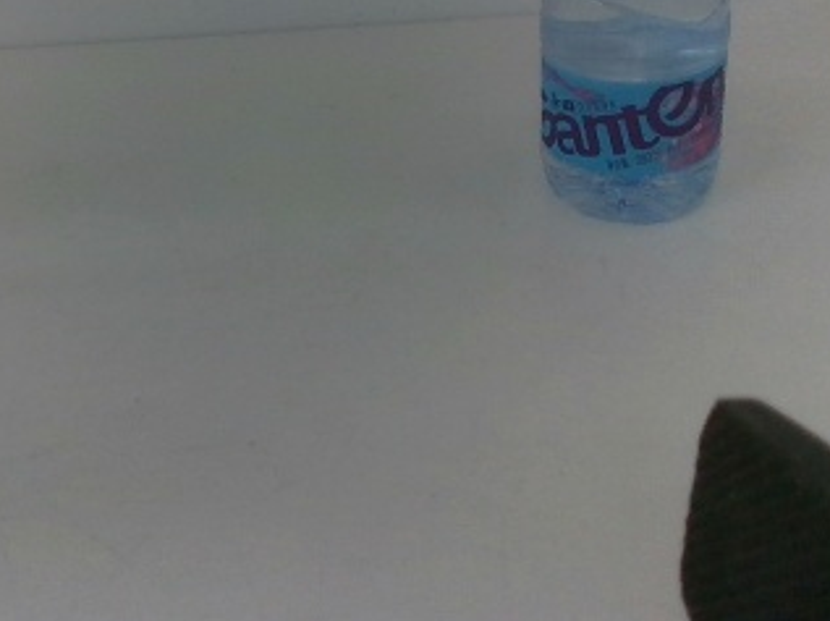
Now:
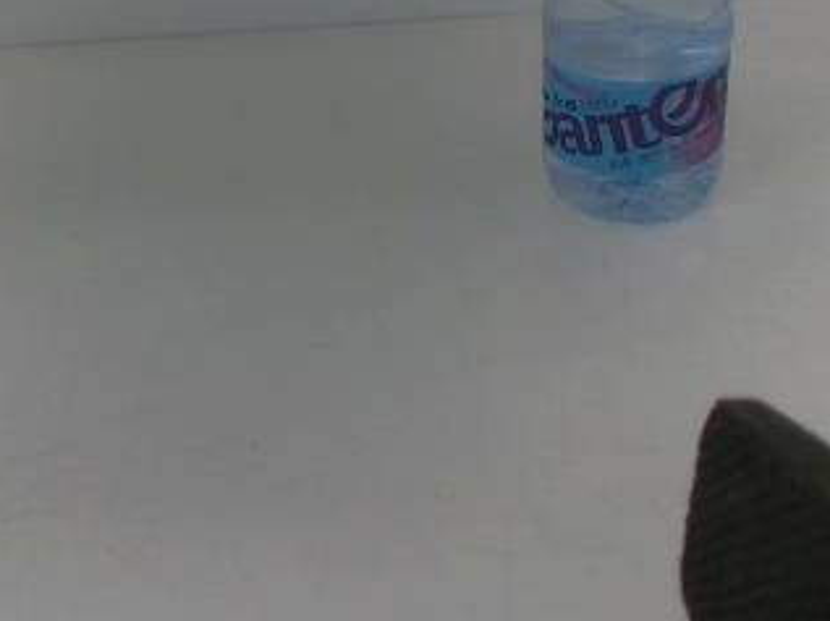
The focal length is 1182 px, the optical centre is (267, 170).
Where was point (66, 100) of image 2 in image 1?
[65, 101]
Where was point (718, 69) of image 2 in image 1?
[716, 69]
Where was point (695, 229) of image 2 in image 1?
[692, 229]
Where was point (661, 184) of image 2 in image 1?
[658, 185]
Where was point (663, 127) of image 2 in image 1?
[661, 127]
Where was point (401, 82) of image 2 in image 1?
[400, 83]
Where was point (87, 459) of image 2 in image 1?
[87, 459]
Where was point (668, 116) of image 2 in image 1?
[666, 117]
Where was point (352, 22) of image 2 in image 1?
[350, 23]
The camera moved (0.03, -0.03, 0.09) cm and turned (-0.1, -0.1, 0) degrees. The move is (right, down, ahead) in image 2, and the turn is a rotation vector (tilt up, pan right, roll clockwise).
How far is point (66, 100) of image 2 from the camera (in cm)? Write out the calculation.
In image 1: (65, 101)
Lens distortion: small
Without the rotation = (65, 101) rotated by (0.1, 0.1, 0) degrees = (67, 99)
Disparity in x = 67 - 66 = 1 px, too small to triangulate
Depth by eye ≈ 58.0 cm
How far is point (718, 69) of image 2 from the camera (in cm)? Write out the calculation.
In image 1: (716, 69)
Lens distortion: small
Without the rotation = (716, 69) rotated by (0.1, 0.1, 0) degrees = (718, 67)
Disparity in y = 67 - 69 = -2 px, too small to triangulate
Depth by eye ≈ 41.7 cm
